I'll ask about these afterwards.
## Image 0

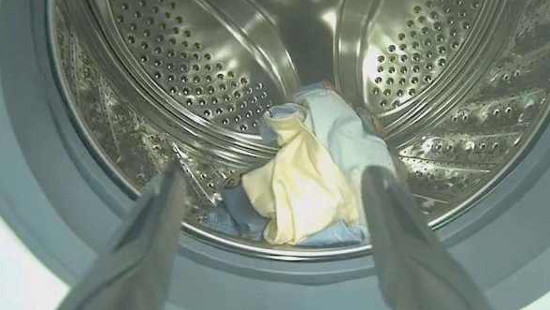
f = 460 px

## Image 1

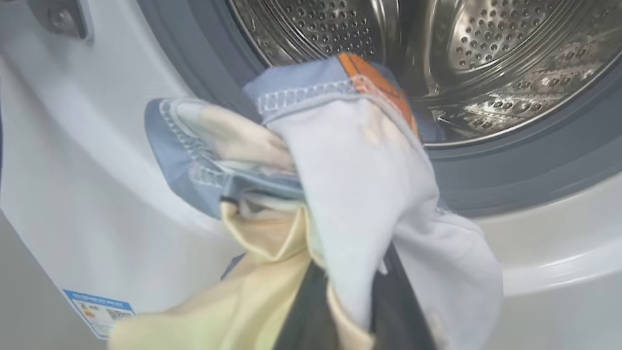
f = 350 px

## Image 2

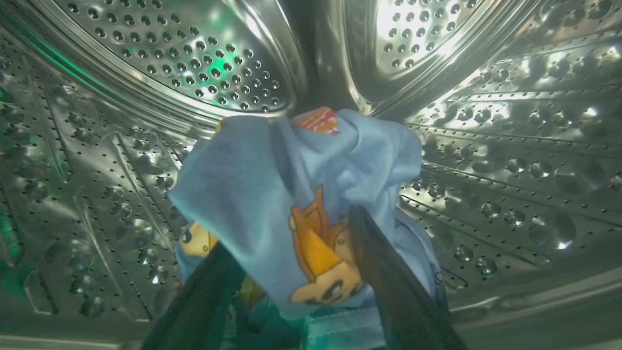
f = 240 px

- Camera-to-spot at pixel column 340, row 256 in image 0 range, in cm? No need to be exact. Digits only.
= 33
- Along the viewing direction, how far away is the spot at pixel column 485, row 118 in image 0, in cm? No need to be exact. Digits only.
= 50
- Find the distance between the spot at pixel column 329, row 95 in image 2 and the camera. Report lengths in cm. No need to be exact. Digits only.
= 26
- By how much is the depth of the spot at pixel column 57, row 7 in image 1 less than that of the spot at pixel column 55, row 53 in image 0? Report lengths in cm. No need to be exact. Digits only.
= 6
